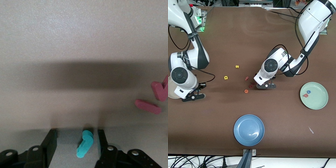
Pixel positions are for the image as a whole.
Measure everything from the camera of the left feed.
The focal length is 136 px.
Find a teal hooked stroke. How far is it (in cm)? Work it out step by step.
Pixel: (84, 143)
Endpoints: (81, 157), (89, 130)
Size in pixels = sqrt((89 - 81)^2 + (157 - 130)^2) = 28 px
Actual size: about 3.5 cm
Distance = focal length * actual size / size in pixels = 136 * 3.5 / 28 = 17.0 cm
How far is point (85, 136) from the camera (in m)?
0.15
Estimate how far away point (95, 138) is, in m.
0.16
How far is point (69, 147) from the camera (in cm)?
16.5
